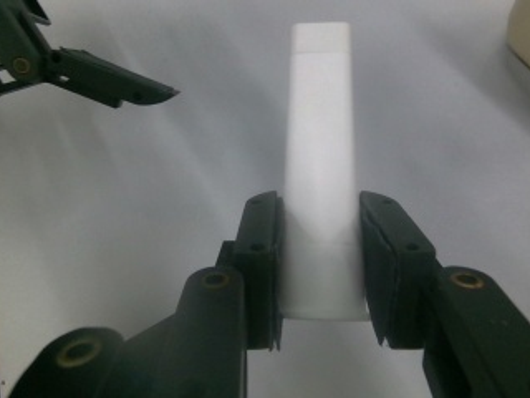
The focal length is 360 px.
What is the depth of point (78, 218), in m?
0.196
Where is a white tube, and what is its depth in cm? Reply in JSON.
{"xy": [322, 282], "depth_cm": 7.9}
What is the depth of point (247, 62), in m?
0.220
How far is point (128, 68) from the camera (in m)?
0.233
